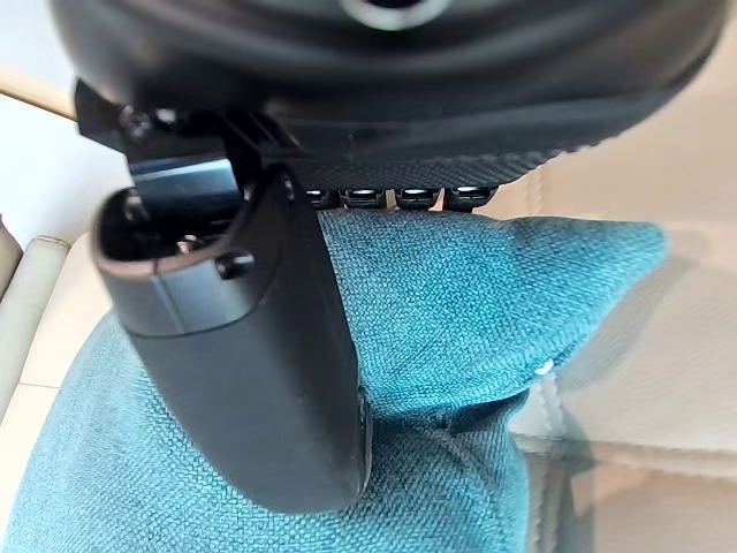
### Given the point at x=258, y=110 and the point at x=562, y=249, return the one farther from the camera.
The point at x=562, y=249 sits farther back.

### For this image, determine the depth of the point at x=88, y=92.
I'd estimate 5.8 cm.

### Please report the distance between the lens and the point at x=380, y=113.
About 5.2 cm.

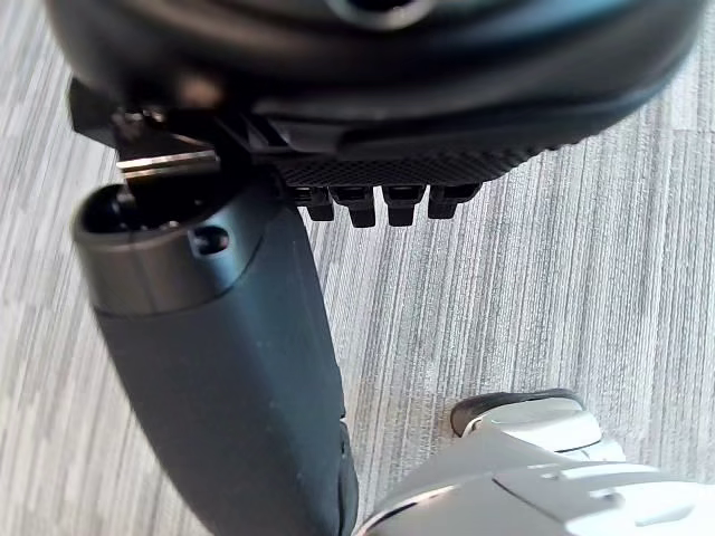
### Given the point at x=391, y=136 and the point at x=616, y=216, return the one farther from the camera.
The point at x=616, y=216 sits farther back.

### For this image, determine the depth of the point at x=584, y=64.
I'd estimate 3.9 cm.

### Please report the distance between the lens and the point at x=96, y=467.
About 63.7 cm.

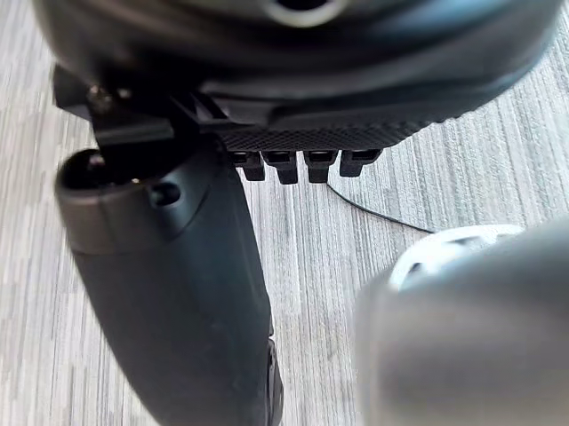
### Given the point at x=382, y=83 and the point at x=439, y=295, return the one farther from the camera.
The point at x=439, y=295 sits farther back.

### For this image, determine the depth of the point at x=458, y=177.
I'd estimate 60.5 cm.

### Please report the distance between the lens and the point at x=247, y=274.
About 7.0 cm.

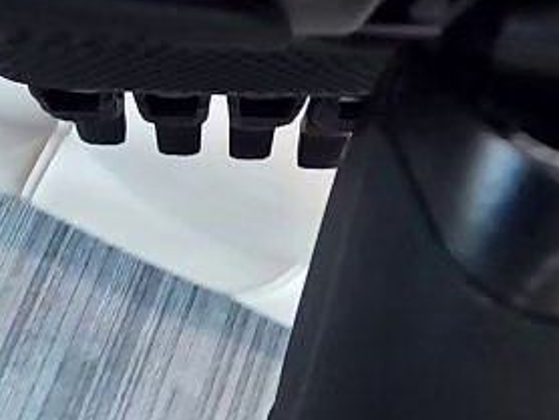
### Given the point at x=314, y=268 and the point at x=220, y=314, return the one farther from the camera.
The point at x=220, y=314 sits farther back.

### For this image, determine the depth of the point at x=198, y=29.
I'd estimate 5.3 cm.

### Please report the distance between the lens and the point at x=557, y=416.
About 5.2 cm.

